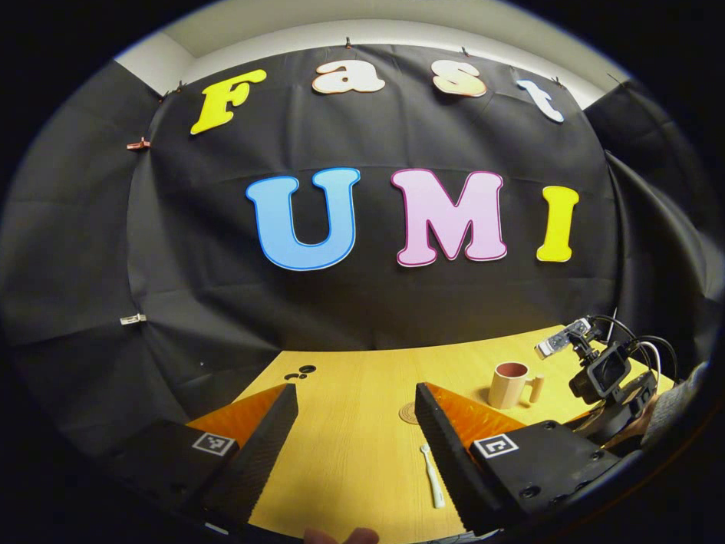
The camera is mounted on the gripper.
Depth check: which is nearer the camera, the cup at [509, 384] or point [293, 308]? -> the cup at [509, 384]
What's the camera depth reading for point [188, 330]? Use centimetres. -> approximately 61.5 cm
From the camera, how far is point [360, 298]? Use centimetres. -> approximately 72.9 cm
Give me the range from the camera to point [364, 287]. Use centimetres. -> approximately 71.7 cm
What distance is point [364, 384] from the camera at? Use centimetres. -> approximately 58.7 cm
i need the depth for point [350, 437]
Use centimetres. -> approximately 37.6 cm
Distance of point [267, 338] from the lens? Use centimetres. -> approximately 76.3 cm
Quick check: how far is the cup at [509, 384] from point [188, 330]? Use centimetres. -> approximately 88.1 cm
